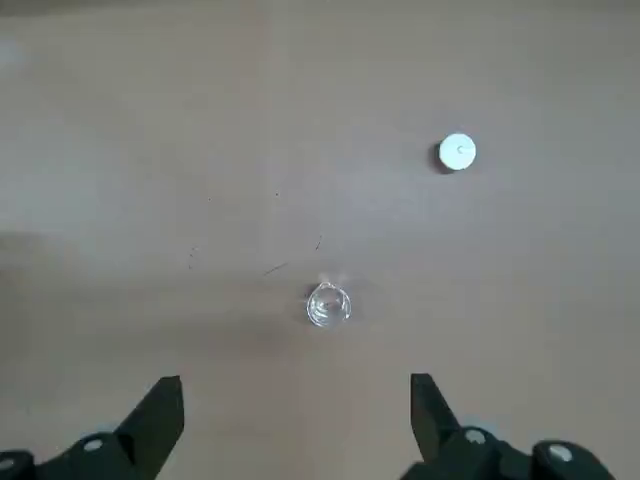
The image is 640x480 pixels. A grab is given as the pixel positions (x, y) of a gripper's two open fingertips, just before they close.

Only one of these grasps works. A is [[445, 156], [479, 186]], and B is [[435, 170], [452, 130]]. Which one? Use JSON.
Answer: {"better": "B", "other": "finger_hits_object"}

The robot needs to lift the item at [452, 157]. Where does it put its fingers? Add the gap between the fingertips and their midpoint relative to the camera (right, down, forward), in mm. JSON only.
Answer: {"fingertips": [[440, 134], [463, 175]], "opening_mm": 71, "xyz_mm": [197, -131, 582]}

